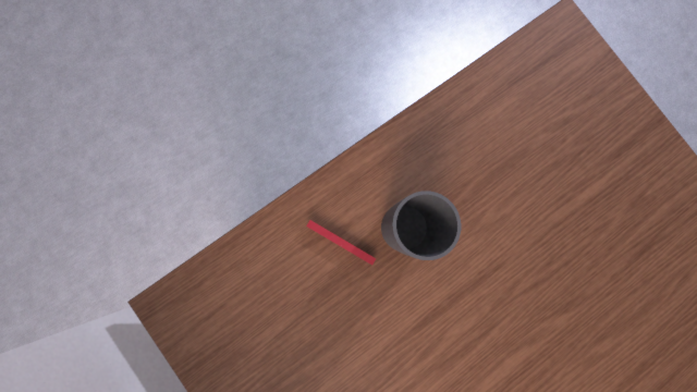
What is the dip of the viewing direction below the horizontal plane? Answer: About 83°.
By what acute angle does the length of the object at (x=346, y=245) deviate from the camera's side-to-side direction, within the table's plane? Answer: About 30°.
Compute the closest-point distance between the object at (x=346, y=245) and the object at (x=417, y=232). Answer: About 3.1 cm.
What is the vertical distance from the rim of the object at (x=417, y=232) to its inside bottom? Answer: About 13.5 cm.
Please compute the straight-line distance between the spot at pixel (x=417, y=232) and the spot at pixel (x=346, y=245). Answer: About 12.6 cm.
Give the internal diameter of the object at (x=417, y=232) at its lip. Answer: About 8.4 cm.
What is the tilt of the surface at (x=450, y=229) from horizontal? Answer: About 89°.
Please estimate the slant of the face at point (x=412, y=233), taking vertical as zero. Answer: About 90°.
